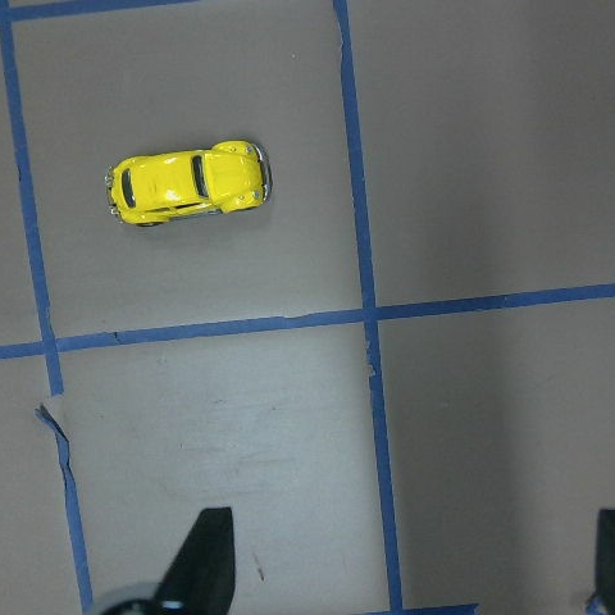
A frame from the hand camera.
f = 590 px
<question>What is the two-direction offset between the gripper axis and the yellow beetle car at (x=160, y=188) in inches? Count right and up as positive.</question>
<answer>[-6.0, 4.4]</answer>
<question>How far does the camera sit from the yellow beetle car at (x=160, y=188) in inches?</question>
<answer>15.8</answer>
